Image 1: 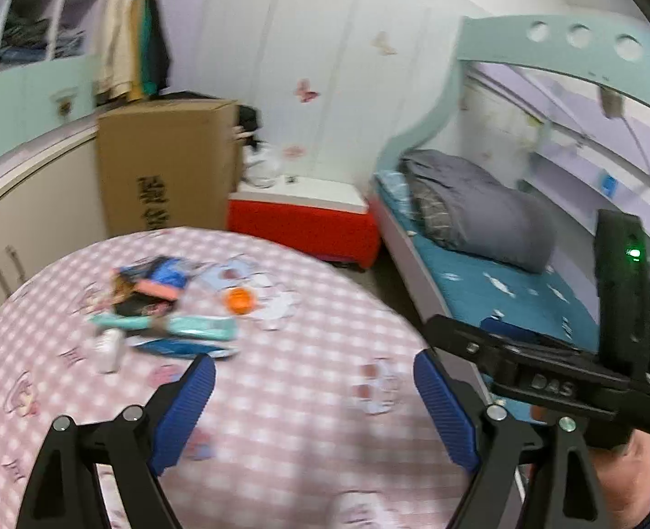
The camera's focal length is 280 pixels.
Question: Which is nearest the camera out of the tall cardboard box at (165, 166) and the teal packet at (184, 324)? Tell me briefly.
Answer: Looks like the teal packet.

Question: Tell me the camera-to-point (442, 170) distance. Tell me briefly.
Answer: Around 1286 mm.

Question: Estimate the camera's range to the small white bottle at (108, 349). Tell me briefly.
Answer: Depth: 186 mm.

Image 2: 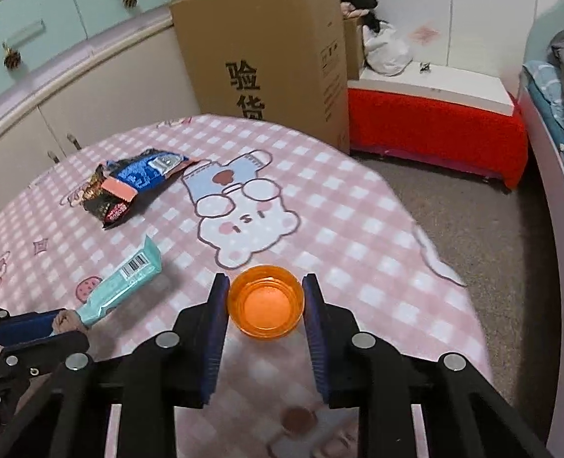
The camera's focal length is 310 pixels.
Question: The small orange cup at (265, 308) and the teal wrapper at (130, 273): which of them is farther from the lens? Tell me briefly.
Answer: The farther one is the teal wrapper.

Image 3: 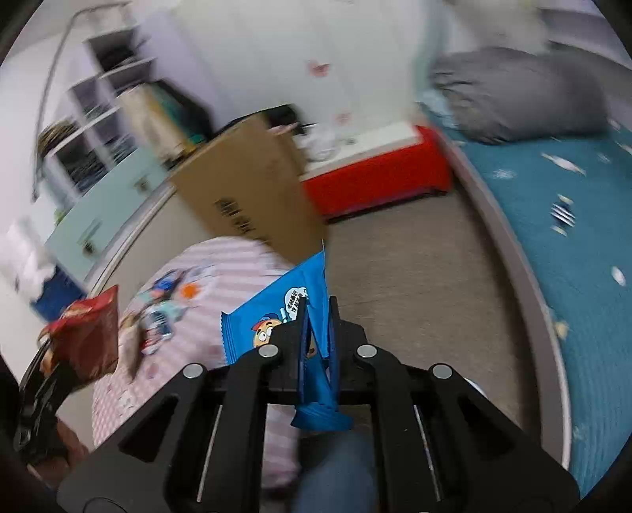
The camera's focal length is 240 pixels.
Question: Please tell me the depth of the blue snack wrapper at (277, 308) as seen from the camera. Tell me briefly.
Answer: 132 mm, roughly.

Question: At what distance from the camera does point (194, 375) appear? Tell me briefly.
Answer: I'd estimate 66 mm.

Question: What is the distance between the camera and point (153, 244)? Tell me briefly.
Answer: Looks like 878 mm.

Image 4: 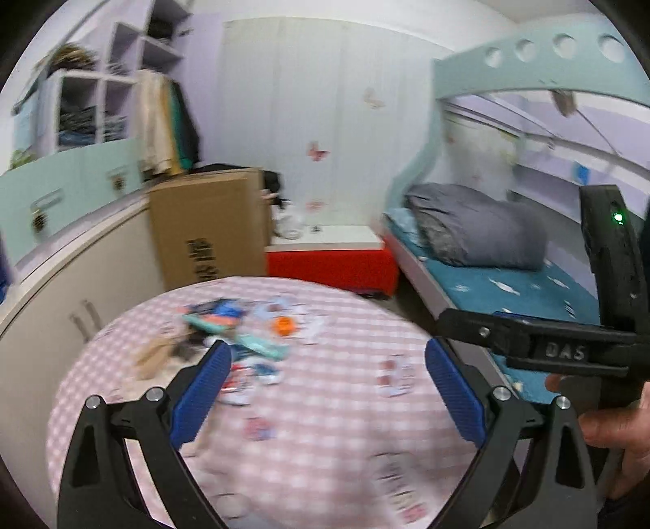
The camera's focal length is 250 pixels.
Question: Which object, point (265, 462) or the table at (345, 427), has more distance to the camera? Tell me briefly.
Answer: The table at (345, 427) lies farther out.

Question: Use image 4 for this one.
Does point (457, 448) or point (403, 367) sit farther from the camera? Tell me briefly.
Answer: It would be point (403, 367).

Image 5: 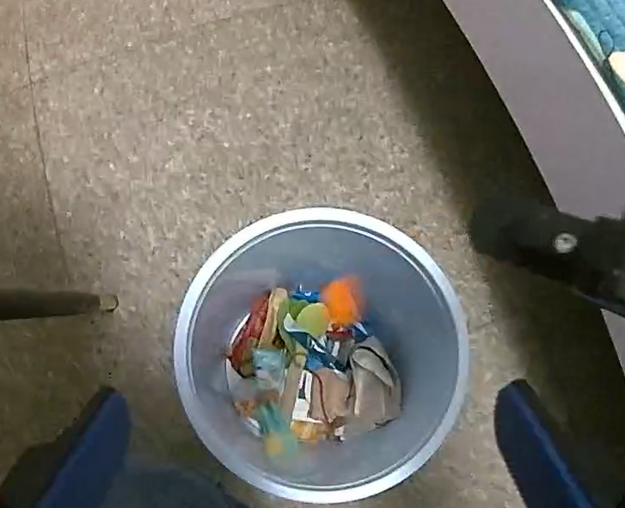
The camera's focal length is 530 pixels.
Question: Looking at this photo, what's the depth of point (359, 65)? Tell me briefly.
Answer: Point (359, 65) sits about 796 mm away.

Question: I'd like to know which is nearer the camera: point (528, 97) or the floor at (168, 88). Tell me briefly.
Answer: Should be point (528, 97).

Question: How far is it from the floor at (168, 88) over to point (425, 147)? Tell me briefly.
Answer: Estimated: 396 mm.

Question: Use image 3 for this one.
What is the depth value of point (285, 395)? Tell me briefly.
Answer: 67 mm.

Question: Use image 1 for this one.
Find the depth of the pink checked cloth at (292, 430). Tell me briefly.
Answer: Roughly 195 mm from the viewpoint.

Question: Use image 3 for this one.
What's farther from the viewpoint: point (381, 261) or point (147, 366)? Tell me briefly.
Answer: Point (381, 261) is more distant.

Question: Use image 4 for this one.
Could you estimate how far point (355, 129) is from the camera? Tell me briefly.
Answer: Its depth is about 1371 mm.

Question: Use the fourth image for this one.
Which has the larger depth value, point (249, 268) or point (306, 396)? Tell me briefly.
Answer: My answer is point (249, 268).

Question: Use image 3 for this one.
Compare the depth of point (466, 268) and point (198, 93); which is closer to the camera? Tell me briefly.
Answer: I'd say point (466, 268).

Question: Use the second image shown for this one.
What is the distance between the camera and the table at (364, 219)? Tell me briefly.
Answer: Roughly 212 mm from the viewpoint.

